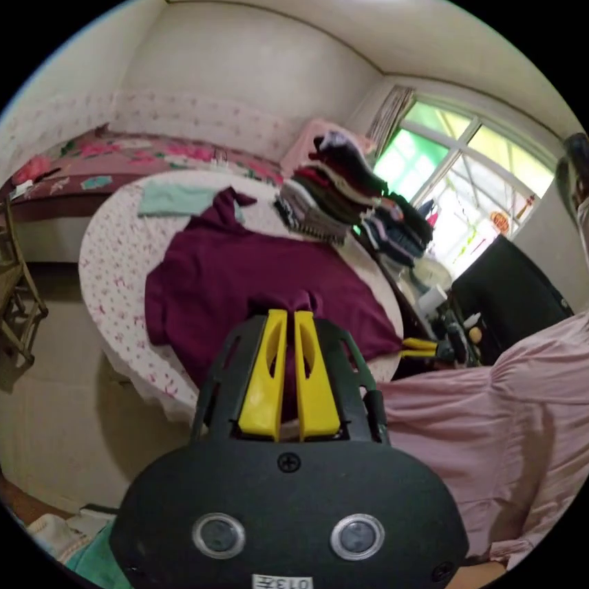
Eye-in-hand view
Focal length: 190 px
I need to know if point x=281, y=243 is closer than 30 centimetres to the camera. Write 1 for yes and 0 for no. 0
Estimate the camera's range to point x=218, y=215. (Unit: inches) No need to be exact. Approximately 22 inches.
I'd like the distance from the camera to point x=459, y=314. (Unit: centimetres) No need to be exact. Approximately 94 centimetres.
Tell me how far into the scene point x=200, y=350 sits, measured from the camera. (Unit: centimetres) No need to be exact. Approximately 28 centimetres.
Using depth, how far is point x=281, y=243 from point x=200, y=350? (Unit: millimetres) Approximately 453 millimetres.
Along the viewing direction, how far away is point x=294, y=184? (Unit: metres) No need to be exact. Approximately 0.77 metres.
